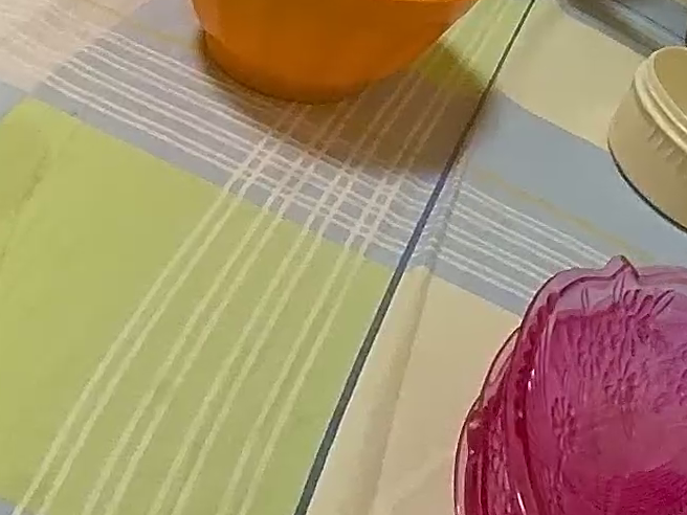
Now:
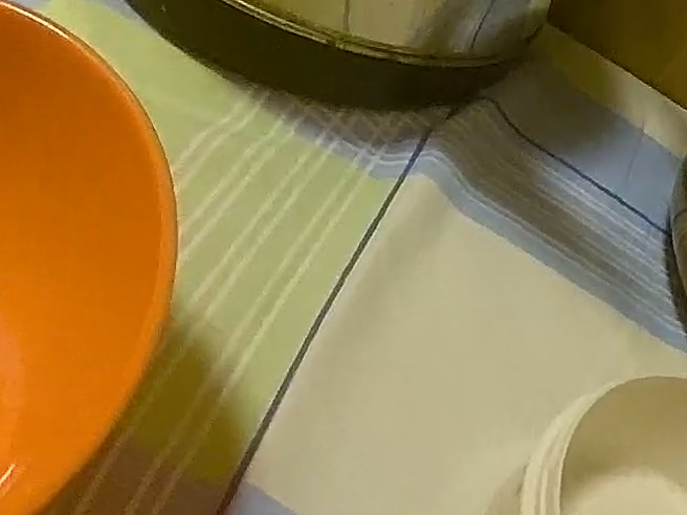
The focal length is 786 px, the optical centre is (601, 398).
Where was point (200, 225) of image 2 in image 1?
hidden
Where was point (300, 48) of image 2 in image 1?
out of view
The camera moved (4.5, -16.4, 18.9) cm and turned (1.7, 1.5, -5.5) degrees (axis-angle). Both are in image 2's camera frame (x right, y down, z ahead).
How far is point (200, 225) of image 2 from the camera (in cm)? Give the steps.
In image 1: hidden, so can't triangulate
Depth ≈ 22.2 cm
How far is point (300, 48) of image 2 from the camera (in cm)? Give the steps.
In image 1: out of view, so can't triangulate
Depth ≈ 25.7 cm
